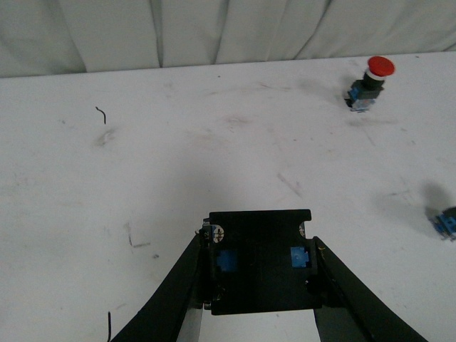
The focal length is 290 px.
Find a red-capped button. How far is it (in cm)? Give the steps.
Pixel: (380, 65)
Edge pixels: (368, 66), (394, 66)
Apparent span = 394 − 368 = 26 px
True span ≈ 3.6 cm
Distance = focal length × true span ÷ apparent span = 290 × 3.6 ÷ 26 = 40.2 cm
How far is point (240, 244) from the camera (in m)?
0.086
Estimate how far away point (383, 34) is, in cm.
46.9
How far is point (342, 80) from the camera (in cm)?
47.3
